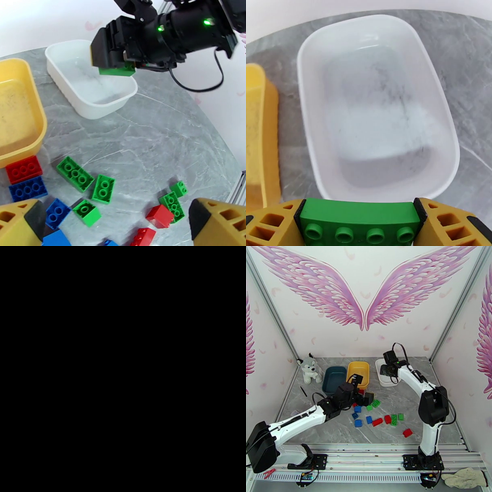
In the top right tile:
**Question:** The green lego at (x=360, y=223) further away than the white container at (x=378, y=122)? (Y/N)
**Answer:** N.

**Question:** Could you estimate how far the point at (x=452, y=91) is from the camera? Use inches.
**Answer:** Roughly 9.9 inches.

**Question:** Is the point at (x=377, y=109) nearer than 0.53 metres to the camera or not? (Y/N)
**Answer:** Y.

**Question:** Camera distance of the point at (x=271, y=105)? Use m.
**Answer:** Somewhere near 0.217 metres.

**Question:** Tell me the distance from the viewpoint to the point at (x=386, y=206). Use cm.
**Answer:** It's about 6.9 centimetres away.

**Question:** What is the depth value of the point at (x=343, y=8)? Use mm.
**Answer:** Close to 270 millimetres.

